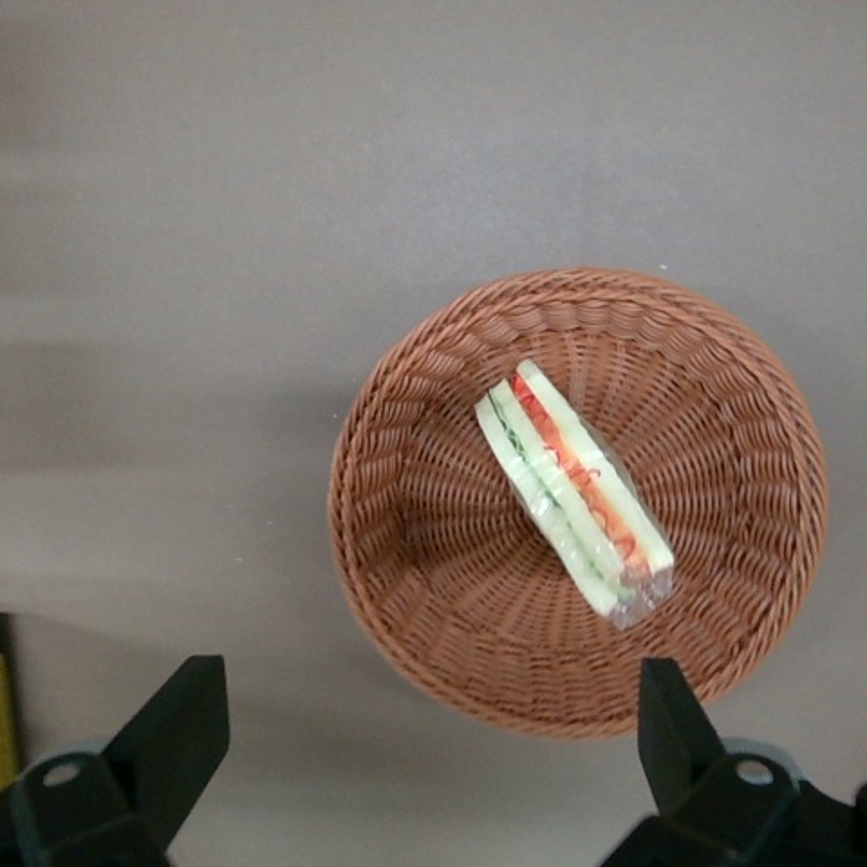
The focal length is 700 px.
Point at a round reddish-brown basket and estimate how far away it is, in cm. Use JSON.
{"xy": [459, 591], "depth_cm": 47.1}
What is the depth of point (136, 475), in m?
0.473
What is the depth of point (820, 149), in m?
0.412
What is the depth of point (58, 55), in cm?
41.5
